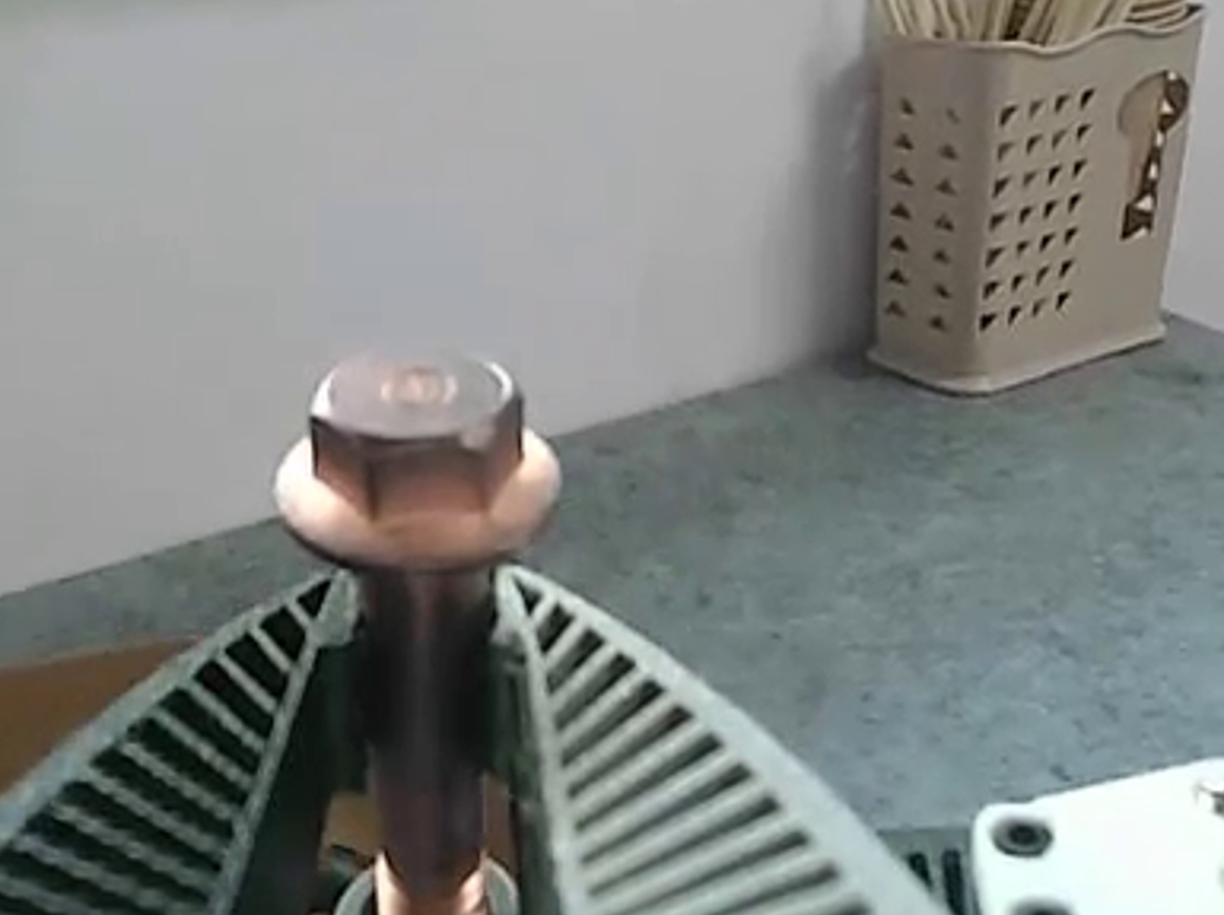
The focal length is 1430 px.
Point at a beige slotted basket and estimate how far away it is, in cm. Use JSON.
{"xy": [1028, 163], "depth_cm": 59.1}
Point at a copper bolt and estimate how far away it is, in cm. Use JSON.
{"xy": [414, 484], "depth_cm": 10.4}
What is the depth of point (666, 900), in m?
0.088
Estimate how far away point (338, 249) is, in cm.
53.3
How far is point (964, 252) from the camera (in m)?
0.605
